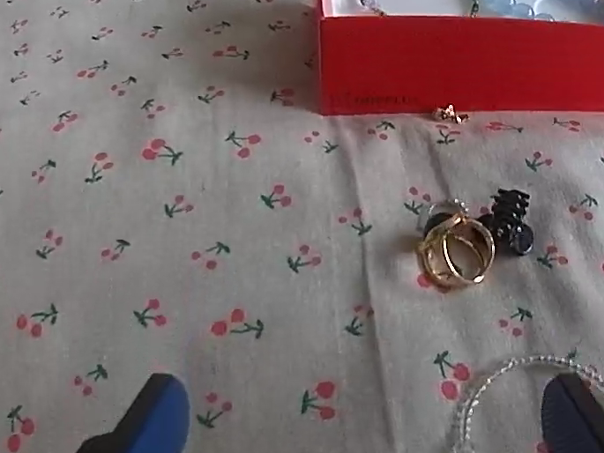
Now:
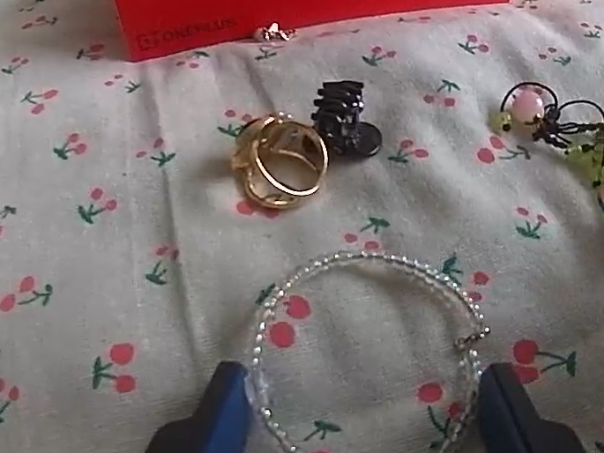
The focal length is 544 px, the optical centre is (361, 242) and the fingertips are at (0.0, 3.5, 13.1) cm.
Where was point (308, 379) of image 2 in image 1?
[464, 425]
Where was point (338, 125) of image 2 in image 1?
[507, 231]
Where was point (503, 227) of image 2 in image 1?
out of view
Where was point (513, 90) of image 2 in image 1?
out of view
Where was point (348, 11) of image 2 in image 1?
[513, 105]
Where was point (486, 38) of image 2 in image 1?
out of view
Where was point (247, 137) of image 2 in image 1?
[438, 229]
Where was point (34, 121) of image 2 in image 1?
[241, 164]
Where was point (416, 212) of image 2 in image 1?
[552, 310]
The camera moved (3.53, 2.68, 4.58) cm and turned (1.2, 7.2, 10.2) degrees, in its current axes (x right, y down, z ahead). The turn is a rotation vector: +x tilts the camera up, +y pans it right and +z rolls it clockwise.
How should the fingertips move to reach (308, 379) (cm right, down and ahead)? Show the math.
Same point in image 1: (464, 425)
Lens distortion: too large to triangulate
Estimated depth: about 12.2 cm
Right of the camera = (x - centre x) * depth / focal length = (308 - 361) * 12.2 / 544 = -1.2 cm
Down from the camera = (y - centre y) * depth / focal length = (379 - 242) * 12.2 / 544 = 3.1 cm
From the fingertips = (right, down, depth) - fingertips = (-1.2, 3.1, 12.2) - (0.0, 3.5, 13.1) = (-1.2, -0.4, -0.9) cm
If I closed now, would that point be between the fingertips? yes
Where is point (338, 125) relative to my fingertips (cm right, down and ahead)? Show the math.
Same point in image 1: (507, 231)
Lens distortion: small
Without the rotation = (507, 231) rotated by (-1.2, -7.2, -10.2) degrees = (433, 223)
Shift in y = 223 - 125 = 98 px
Pixels from centre = 223 - 242 = -19 px
Depth = (focal length * move down - pixels from centre * move ahead) / shift = (544 * 2.68 - (-19) * 4.58) / 98 = (1457.92 - (-87.02)) / 98 = 1544.94 / 98 = 15.8 cm
Right of the camera = (x - centre x) * depth / focal length = (338 - 361) * 15.8 / 544 = -0.7 cm
Down from the camera = (y - centre y) * depth / focal length = (125 - 242) * 15.8 / 544 = -3.4 cm
From the fingertips = (right, down, depth) - fingertips = (-0.7, -3.4, 15.8) - (0.0, 3.5, 13.1) = (-0.7, -6.9, 2.7) cm
If I closed now, would that point be between the fingertips? no
